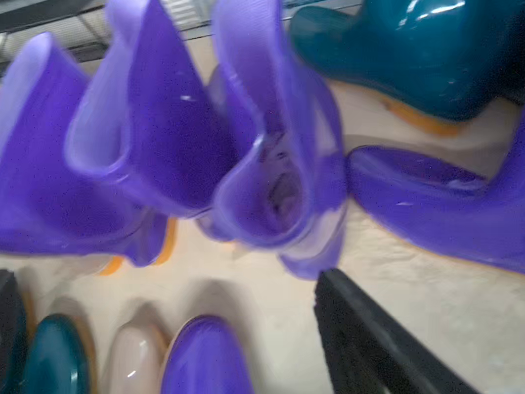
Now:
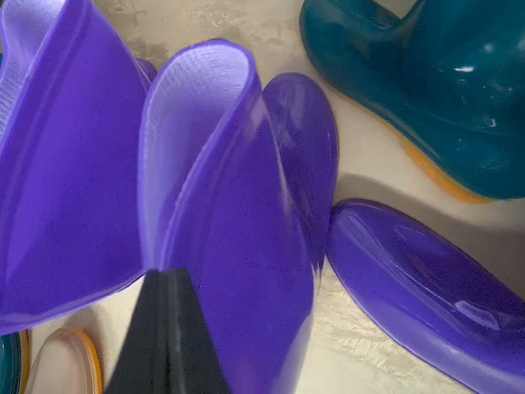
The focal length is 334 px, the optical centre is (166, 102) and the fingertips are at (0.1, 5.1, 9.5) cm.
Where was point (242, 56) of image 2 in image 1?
out of view
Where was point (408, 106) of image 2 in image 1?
[379, 66]
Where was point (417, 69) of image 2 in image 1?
[378, 34]
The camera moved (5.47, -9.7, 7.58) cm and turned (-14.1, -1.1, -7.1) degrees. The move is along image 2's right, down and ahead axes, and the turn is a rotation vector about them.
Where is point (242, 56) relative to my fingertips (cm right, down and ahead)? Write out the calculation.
Match in image 1: out of view, so can't triangulate
Depth by eye ≈ 12.4 cm
Right of the camera = (x - centre x) · depth / focal length = (242 - 166) · 12.4 / 334 = 2.8 cm
Down from the camera = (y - centre y) · depth / focal length = (56 - 102) · 12.4 / 334 = -1.7 cm
Offset = (right, down, depth) - fingertips = (2.8, -1.7, 12.4) - (0.1, 5.1, 9.5) = (2.7, -6.8, 2.9) cm
If I closed now, would that point be between the fingertips? no
